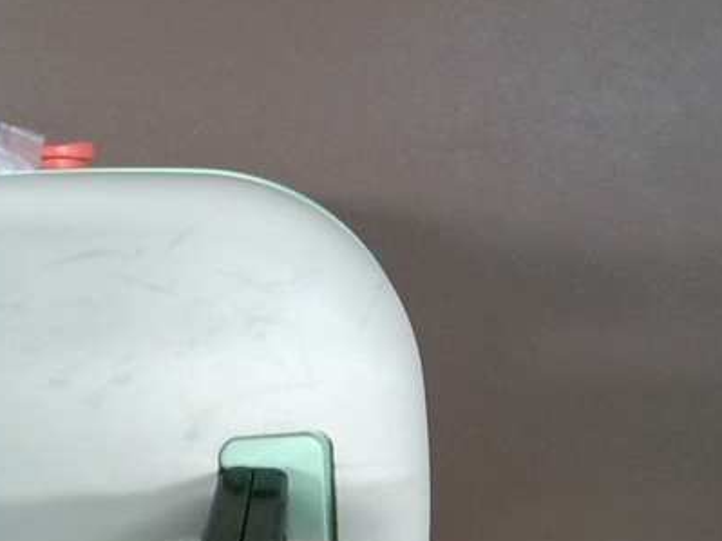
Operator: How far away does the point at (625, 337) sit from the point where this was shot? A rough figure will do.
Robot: 36 cm
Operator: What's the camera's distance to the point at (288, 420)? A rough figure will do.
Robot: 15 cm
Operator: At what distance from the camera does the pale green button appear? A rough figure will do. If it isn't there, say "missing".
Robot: 15 cm
